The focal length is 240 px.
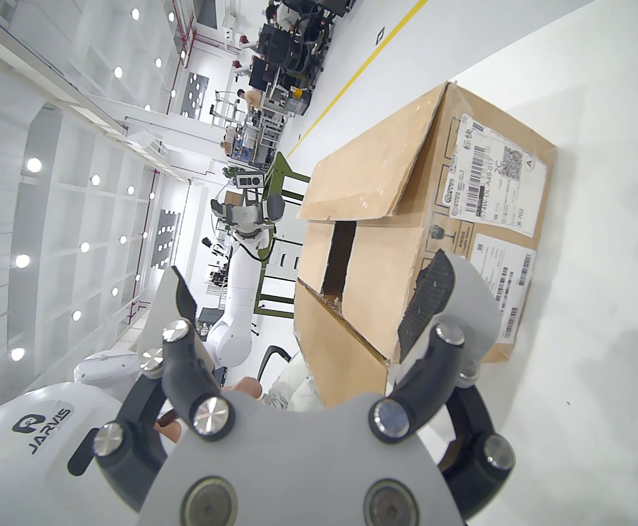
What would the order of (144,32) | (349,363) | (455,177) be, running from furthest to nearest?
(144,32) → (349,363) → (455,177)

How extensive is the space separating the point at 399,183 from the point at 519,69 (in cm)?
26.6

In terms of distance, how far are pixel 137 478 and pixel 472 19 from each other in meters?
1.830

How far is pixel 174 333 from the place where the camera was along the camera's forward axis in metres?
0.075

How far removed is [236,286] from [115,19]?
6.391 meters

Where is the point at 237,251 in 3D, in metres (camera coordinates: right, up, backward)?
(-0.192, 0.004, -0.624)

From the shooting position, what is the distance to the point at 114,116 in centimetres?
443.8

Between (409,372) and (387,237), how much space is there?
0.577 feet

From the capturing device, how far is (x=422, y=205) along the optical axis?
188 millimetres

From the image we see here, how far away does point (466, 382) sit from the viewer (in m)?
0.072

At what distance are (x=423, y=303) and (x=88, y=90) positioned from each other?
20.469 ft

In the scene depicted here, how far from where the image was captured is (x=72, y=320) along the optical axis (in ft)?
15.533

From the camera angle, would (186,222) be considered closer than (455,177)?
No

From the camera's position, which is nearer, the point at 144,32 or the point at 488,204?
the point at 488,204

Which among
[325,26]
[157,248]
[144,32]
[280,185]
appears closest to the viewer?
[280,185]

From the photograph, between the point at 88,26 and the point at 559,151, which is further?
the point at 88,26

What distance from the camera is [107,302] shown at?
574.4cm

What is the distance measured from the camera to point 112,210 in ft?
17.966

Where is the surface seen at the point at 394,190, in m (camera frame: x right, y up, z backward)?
(0.071, 0.053, -0.198)

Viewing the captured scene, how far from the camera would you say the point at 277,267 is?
2.214 metres

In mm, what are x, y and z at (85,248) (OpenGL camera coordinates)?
(-4736, 97, -4809)

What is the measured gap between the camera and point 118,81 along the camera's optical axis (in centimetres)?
450.6

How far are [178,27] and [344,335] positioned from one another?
8.591 meters
